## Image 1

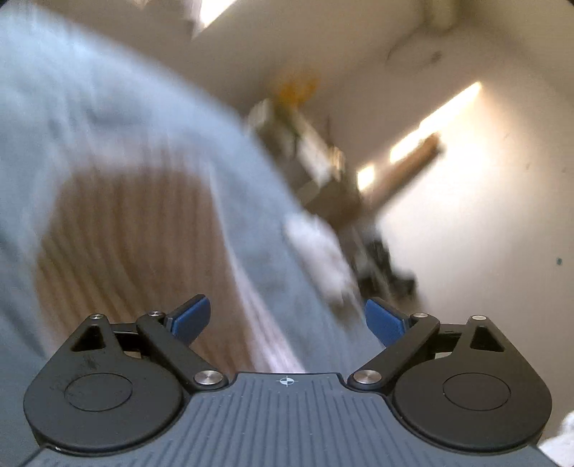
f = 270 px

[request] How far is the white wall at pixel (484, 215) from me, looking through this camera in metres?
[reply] 1.4 metres
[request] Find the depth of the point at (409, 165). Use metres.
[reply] 1.6 metres
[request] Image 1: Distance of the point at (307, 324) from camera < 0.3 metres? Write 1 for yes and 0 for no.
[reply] 0
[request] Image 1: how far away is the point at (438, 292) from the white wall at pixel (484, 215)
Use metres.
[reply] 0.6 metres
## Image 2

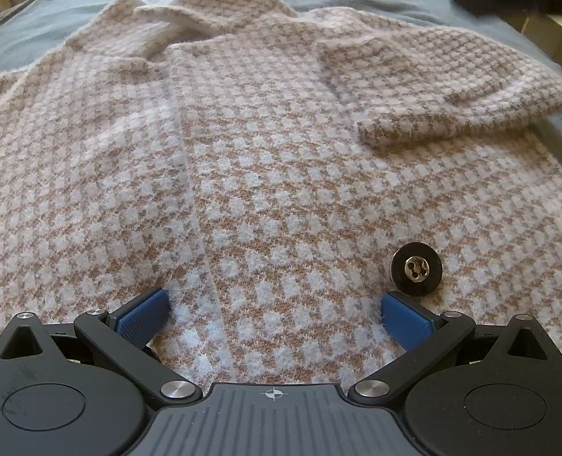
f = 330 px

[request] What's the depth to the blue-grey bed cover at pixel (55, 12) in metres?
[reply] 0.4 metres
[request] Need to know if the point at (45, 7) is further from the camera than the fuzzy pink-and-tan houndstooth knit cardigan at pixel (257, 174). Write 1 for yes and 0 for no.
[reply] 1
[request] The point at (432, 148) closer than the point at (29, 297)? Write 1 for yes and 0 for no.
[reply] 0
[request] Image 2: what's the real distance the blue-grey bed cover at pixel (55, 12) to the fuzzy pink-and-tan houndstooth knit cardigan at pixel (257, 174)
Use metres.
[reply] 0.6 metres
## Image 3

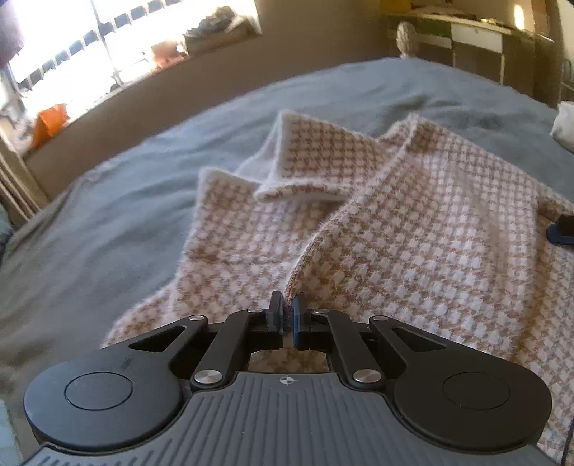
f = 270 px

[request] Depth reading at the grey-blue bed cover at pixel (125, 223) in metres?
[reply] 0.3 metres
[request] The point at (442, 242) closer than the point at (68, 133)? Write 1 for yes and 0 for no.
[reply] 1
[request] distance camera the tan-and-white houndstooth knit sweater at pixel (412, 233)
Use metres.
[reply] 0.2 metres
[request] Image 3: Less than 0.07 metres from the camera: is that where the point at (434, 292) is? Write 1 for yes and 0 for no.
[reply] 0
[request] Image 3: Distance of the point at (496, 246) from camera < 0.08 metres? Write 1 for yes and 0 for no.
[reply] 0
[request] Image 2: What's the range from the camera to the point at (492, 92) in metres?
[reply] 0.2 metres
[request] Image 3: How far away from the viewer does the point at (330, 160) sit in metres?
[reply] 0.3 metres
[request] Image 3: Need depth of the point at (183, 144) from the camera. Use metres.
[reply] 0.5 metres
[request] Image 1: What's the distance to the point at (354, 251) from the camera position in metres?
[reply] 1.7 metres
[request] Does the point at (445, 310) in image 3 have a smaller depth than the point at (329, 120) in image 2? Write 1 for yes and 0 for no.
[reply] 1
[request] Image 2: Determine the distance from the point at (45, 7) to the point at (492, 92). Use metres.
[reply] 0.8 metres
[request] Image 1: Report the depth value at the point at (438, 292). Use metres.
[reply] 1.5 metres
